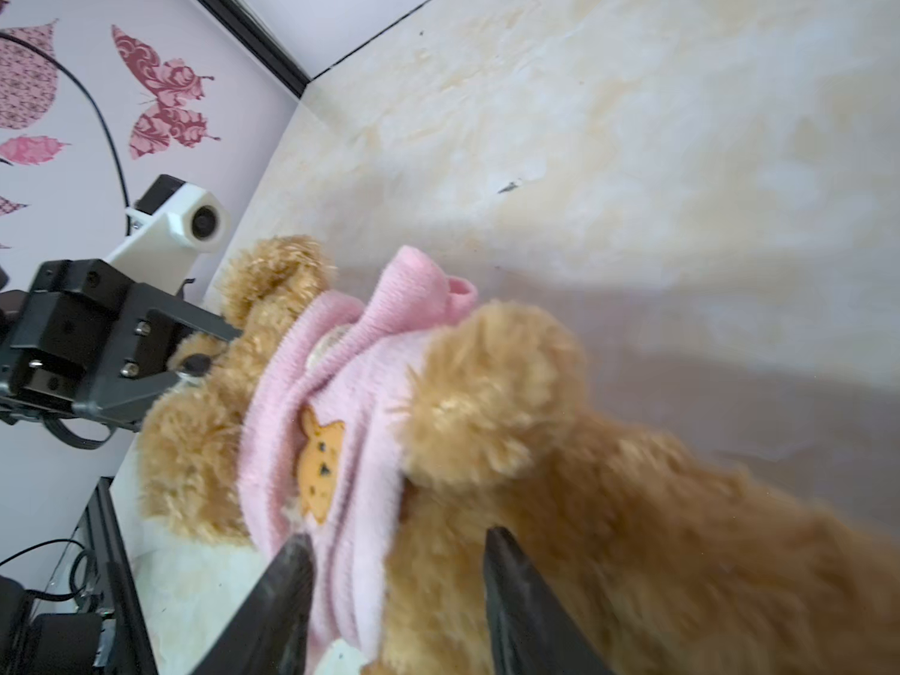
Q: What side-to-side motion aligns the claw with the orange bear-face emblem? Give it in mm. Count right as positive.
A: -23
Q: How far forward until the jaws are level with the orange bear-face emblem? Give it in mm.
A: 37
